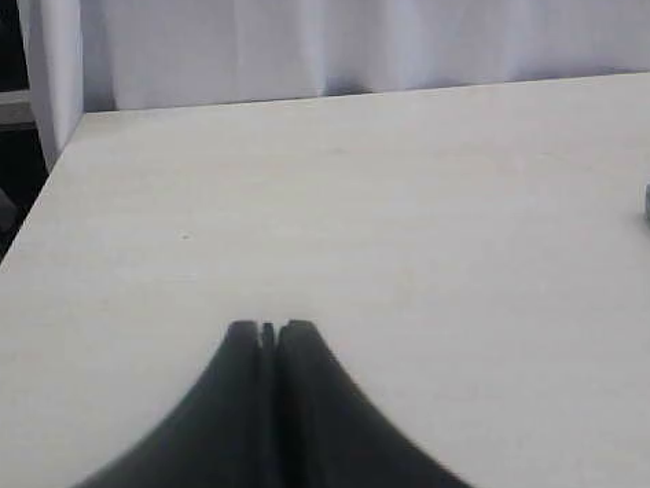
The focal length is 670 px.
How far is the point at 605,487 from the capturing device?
303 millimetres

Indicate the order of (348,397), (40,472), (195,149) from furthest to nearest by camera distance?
1. (195,149)
2. (40,472)
3. (348,397)

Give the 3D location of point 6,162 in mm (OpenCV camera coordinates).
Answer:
(-458, -116, 947)

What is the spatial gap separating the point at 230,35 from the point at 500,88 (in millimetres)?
269

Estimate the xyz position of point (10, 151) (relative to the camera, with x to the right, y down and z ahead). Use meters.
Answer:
(-0.441, -0.129, 0.923)

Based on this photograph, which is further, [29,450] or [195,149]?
[195,149]

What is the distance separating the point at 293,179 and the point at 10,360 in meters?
0.254

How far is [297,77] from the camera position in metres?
0.670

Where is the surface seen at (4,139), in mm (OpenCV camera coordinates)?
(-433, -141, 892)

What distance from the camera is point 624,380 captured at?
35.3 centimetres

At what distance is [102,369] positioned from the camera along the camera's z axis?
0.385 metres

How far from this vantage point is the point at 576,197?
0.499 metres

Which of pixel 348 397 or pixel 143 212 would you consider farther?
pixel 143 212

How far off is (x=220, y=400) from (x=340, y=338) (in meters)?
0.307

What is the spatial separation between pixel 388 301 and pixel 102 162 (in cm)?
31.5

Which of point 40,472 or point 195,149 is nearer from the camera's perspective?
point 40,472

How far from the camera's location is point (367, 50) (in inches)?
25.95

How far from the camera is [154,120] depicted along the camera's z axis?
66.1cm

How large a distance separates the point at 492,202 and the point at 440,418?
208 millimetres

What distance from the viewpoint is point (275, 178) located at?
1.816 ft

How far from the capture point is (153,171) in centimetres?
57.7

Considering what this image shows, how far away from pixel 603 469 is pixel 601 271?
0.148m

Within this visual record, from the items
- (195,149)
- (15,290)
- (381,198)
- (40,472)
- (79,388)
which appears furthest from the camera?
(195,149)
